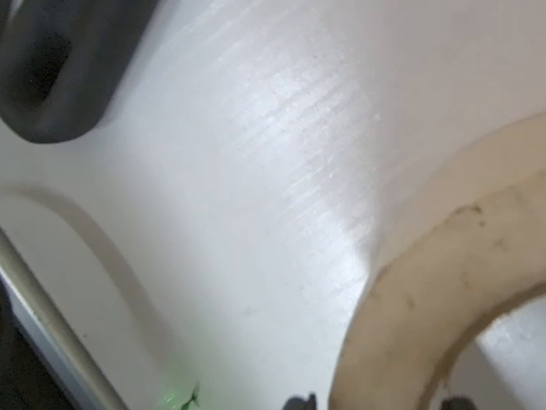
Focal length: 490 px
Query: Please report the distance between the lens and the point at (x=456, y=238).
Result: 78 mm
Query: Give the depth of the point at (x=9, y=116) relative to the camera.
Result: 133 mm
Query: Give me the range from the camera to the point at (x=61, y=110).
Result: 129 mm
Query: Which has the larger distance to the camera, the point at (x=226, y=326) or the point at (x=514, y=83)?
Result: The point at (x=226, y=326)
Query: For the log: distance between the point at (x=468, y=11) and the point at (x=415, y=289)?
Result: 57 mm
